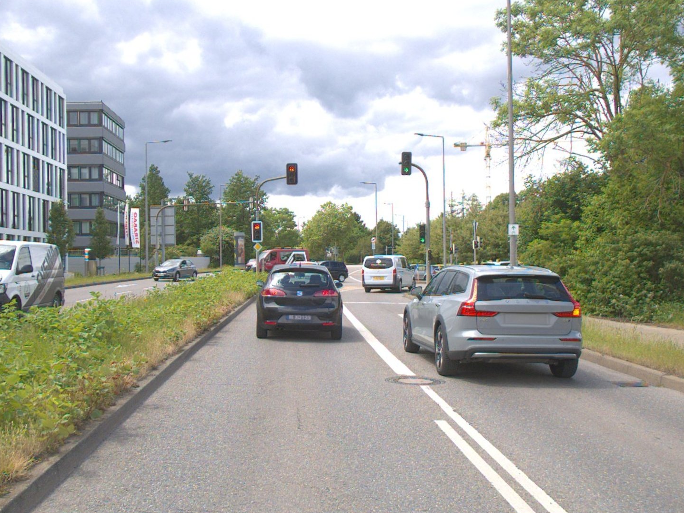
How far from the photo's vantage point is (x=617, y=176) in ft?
94.5

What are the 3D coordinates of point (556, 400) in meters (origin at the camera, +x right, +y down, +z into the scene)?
(2.39, 1.54, 8.73)

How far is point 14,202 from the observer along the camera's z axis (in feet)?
211

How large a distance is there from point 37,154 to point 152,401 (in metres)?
68.3

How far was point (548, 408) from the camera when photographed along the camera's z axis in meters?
8.33

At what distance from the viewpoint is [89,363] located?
732 centimetres

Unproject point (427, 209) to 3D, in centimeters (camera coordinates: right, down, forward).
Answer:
(382, -198, 3467)

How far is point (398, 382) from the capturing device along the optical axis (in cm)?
990

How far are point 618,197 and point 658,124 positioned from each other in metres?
2.82

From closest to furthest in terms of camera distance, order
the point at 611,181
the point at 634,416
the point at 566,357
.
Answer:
the point at 634,416 → the point at 566,357 → the point at 611,181

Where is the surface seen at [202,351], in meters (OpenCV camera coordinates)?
(-2.34, 1.52, 12.76)

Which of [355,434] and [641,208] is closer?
[355,434]

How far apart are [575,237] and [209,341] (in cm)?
2195

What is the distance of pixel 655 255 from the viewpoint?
26174 millimetres

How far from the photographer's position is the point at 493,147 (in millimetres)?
30329

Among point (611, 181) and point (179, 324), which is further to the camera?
point (611, 181)

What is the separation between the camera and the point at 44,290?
1839cm

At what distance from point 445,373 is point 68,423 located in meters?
5.92

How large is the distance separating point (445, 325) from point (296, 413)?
344 cm

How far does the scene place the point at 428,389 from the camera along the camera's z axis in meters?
9.38

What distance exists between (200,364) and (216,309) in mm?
6085

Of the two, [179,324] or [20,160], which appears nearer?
[179,324]

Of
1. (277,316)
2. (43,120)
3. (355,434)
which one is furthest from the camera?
(43,120)
